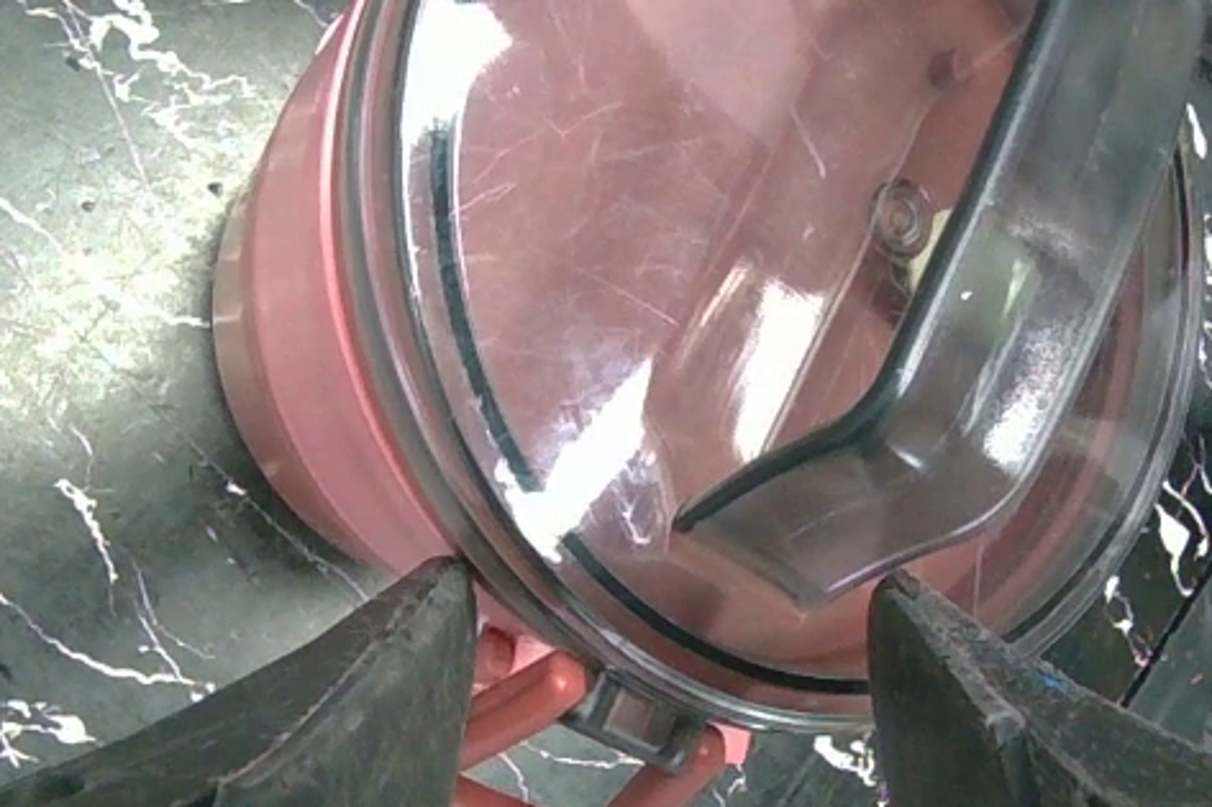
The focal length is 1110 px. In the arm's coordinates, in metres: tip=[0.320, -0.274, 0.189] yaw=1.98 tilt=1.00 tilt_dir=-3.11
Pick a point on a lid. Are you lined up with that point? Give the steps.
Lid: at (775, 260)
Going straight down, the gripper lands at: (667, 583)
Error right in the picture ~ 0.011 m
Error up in the picture ~ 0.043 m
Picture right, in the arm's axes = (cos(yaw), sin(yaw)) = (cos(1.98), sin(1.98)) = (-0.398, 0.917)
Picture up, in the arm's axes = (-sin(yaw), cos(yaw)) = (-0.917, -0.398)
Move = error right * picture right + error up * picture up = 0.011 * (-0.398, 0.917) + 0.043 * (-0.917, -0.398) = (-0.044, -0.007) m
Goal = tip + move = (0.320, -0.274) + (-0.044, -0.007) = (0.276, -0.281) m
Length of the move = sqrt((-0.044)**2 + (-0.007)**2) = 0.045 m
Lined up (within 0.02 m)? 0.045 >= 0.02, so no
